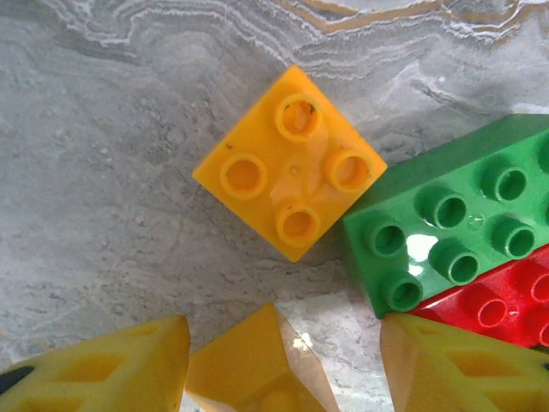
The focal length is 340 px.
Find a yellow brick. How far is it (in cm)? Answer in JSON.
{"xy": [290, 163], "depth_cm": 7.2}
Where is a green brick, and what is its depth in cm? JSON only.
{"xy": [455, 227], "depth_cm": 7.9}
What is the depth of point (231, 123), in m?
0.087
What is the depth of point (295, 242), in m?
0.075
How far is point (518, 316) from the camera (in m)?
0.096
